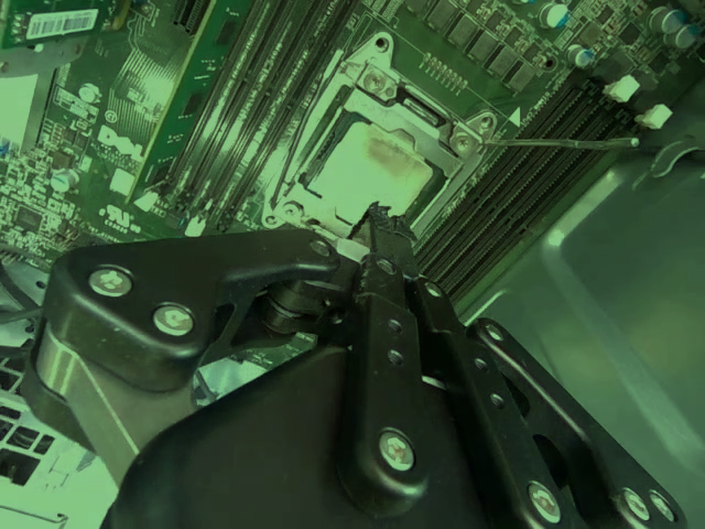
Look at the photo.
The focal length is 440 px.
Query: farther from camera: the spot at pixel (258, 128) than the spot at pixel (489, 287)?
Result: nope
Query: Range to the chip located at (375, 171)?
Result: around 195 millimetres
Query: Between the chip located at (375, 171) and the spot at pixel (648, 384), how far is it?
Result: around 130 millimetres
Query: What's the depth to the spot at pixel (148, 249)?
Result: around 81 millimetres
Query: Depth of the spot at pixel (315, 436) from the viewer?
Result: around 66 millimetres
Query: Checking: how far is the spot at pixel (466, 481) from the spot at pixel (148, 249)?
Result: around 69 millimetres
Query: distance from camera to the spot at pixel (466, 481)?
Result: around 71 millimetres
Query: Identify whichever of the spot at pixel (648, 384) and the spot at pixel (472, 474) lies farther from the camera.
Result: the spot at pixel (648, 384)
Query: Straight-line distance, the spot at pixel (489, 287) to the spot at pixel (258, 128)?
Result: around 144 millimetres
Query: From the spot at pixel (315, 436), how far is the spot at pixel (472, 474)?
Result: around 28 millimetres
